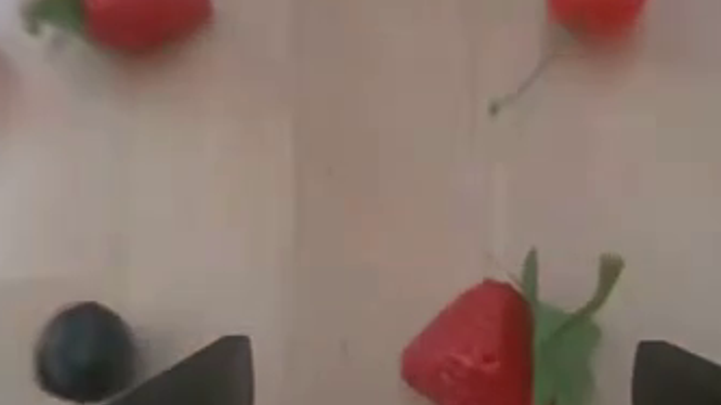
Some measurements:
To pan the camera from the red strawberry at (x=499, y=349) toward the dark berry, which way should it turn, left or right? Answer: left
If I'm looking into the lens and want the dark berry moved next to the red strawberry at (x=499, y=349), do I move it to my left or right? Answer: left
